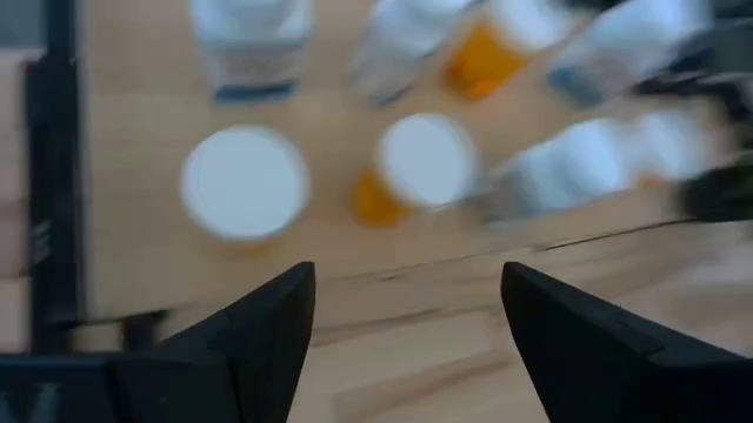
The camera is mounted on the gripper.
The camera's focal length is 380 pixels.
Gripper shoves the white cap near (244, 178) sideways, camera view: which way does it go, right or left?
left
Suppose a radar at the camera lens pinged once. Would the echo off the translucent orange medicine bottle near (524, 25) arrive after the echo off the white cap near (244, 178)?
yes
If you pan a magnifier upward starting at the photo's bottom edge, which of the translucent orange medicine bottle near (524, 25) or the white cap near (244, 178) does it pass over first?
the white cap
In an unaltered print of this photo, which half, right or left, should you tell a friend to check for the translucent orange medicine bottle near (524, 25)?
right
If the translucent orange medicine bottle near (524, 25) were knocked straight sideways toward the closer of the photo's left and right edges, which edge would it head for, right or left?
right
